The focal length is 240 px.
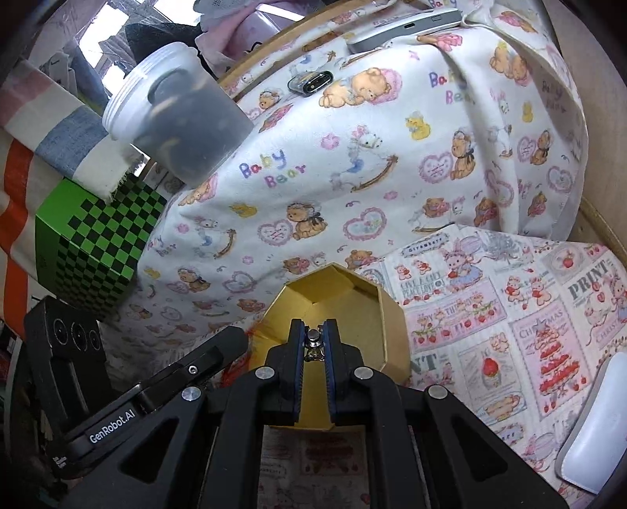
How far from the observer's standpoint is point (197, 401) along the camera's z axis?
60 mm

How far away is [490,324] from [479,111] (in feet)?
0.456

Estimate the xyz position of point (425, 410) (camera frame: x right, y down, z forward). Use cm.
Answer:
(3.7, 4.8, 6.2)

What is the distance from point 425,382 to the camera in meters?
0.127

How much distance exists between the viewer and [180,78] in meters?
0.107

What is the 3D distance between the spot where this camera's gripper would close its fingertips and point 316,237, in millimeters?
87

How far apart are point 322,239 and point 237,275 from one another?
0.290 ft

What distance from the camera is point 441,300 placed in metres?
0.158

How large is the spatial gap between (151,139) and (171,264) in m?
0.118

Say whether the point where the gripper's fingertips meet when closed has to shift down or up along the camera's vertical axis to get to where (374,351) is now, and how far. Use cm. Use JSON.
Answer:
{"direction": "down", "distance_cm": 2.5}

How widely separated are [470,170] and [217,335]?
207mm

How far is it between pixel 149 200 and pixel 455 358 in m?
0.346

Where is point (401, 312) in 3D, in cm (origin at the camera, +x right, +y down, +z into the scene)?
(6.0, 3.4, 15.6)

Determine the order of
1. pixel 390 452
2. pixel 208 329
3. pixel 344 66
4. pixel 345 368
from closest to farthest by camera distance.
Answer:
pixel 390 452 → pixel 345 368 → pixel 344 66 → pixel 208 329

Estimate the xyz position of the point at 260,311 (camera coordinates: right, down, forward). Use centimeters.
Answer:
(-6.1, 5.4, 26.7)

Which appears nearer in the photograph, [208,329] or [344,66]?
[344,66]

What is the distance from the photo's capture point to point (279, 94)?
0.183 meters

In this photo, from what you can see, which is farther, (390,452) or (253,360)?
(253,360)

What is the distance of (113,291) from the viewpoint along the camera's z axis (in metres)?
0.195

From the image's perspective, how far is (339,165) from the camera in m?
0.138

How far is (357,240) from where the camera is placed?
0.199 meters

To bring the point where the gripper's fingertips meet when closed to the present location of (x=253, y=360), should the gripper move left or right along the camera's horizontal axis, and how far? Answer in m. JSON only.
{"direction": "left", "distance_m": 0.050}

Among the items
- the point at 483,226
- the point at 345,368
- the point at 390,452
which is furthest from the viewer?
the point at 483,226

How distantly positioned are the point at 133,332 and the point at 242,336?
0.327m

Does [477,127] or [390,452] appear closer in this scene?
[390,452]

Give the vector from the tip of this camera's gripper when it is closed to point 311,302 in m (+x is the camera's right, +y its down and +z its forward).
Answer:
(-0.003, 0.000, 0.095)

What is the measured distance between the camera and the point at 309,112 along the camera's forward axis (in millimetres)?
117
